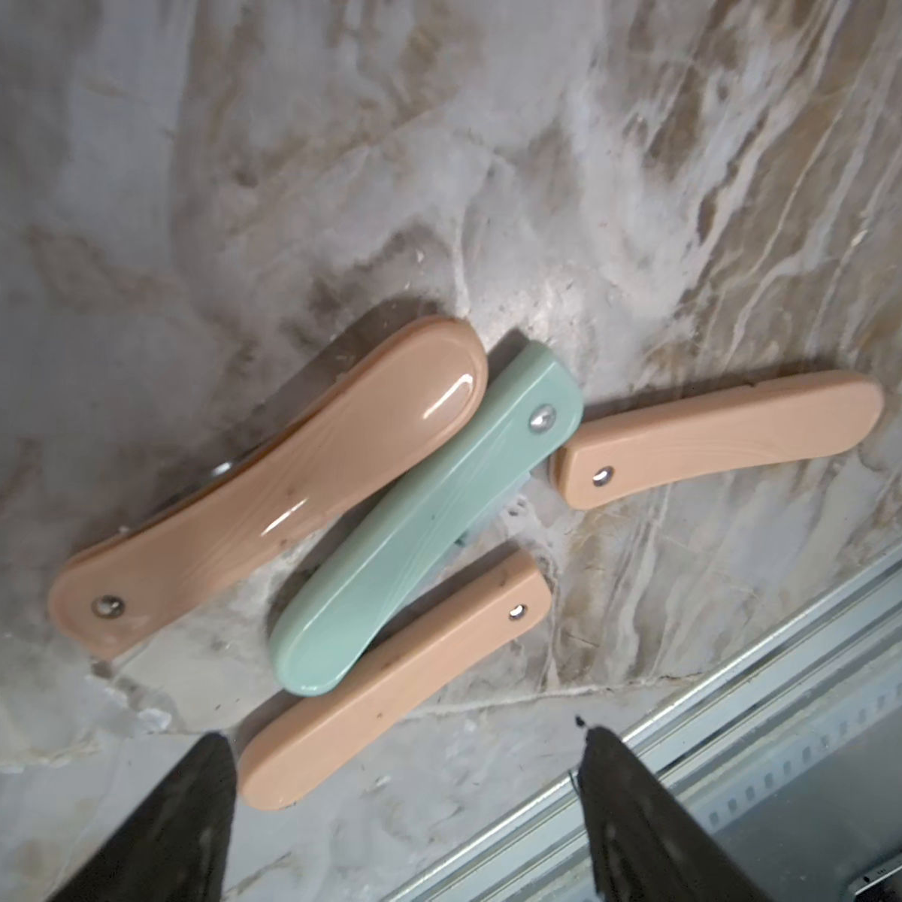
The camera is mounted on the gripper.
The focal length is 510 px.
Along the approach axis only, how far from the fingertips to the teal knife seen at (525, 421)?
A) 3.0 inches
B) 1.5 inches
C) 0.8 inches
B

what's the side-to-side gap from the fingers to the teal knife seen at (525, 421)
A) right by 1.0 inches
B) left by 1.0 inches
A

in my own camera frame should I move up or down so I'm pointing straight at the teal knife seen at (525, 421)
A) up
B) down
A

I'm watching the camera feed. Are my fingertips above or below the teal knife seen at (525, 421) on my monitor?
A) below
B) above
A

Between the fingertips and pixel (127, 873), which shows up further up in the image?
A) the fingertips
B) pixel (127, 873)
A

